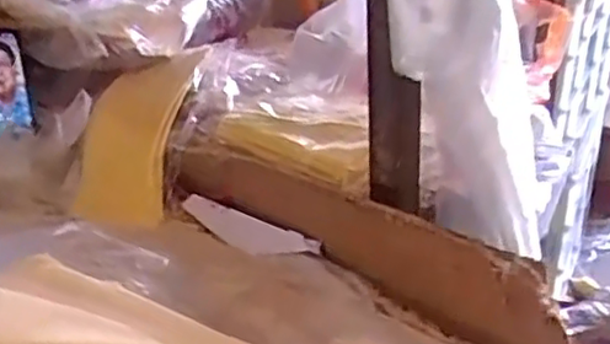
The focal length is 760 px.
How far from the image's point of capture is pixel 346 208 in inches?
27.58

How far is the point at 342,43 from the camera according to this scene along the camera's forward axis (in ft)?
2.87

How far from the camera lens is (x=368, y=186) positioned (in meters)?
0.76

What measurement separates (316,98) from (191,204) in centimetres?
19.2

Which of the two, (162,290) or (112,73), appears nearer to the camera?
(162,290)

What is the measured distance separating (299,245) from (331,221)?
3.05 inches

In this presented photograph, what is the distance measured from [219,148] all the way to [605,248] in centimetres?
107.1

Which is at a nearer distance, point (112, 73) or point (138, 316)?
point (138, 316)

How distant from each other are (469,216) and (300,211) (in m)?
0.17

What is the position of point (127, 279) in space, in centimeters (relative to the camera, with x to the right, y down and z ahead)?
(-16.6, 10.1, 70.9)

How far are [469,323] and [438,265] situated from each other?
0.06 m

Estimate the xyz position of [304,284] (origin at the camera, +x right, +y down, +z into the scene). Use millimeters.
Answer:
(-1, 112, 758)

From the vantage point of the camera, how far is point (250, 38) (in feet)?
4.19

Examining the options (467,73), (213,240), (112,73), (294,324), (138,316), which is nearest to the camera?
(467,73)

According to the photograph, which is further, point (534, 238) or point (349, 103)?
point (349, 103)

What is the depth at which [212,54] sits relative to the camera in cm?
99.9

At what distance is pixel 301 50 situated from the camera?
36.00 inches

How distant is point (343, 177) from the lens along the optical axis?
30.12 inches

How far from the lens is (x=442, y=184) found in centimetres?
80.8

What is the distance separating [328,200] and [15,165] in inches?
16.67

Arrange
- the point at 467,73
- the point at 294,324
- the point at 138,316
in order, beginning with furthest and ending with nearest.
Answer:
the point at 294,324 → the point at 138,316 → the point at 467,73

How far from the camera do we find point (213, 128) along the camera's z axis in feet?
2.93

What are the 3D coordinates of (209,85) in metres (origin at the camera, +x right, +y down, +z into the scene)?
(-0.121, -0.110, 0.963)
